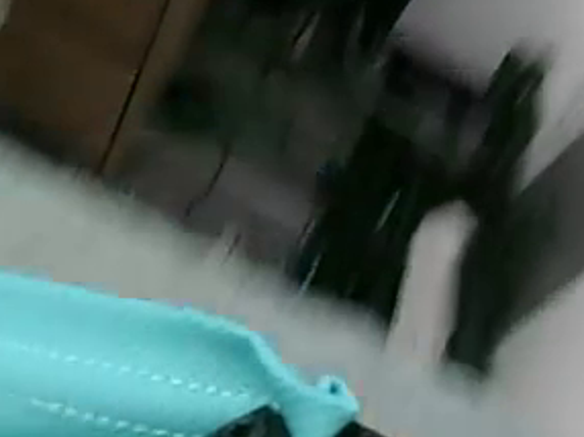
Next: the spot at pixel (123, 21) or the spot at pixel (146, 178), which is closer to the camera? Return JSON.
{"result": "spot at pixel (123, 21)"}
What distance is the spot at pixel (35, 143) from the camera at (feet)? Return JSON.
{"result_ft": 4.0}
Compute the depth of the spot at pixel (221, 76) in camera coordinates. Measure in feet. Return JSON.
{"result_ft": 4.6}
